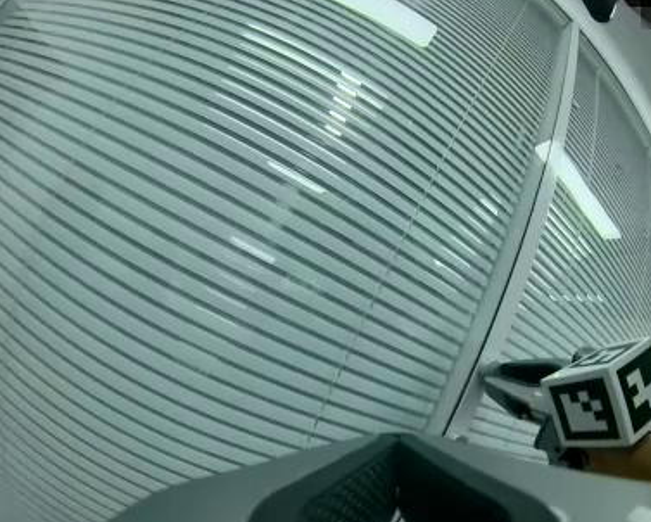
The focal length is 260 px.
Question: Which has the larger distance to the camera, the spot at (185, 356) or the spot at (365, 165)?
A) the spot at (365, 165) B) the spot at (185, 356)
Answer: A

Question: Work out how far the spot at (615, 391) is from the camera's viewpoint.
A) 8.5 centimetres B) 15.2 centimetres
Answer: A

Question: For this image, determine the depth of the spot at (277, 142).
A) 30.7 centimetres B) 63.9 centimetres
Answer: A

